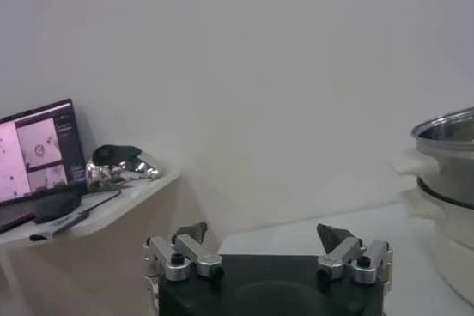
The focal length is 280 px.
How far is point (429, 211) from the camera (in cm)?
34.0
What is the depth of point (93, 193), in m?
0.695
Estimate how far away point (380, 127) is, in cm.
66.9
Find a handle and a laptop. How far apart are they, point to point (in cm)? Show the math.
Handle: at (414, 164), depth ~ 33.2 cm
Laptop: at (30, 161), depth ~ 76.8 cm
Gap in the image plane ~ 80.1 cm
Depth gap = 76.8 - 33.2 = 43.6 cm
Total distance = sqrt(gap in the image plane**2 + depth gap**2) = sqrt(80.1**2 + 43.6**2) = 91.2 cm
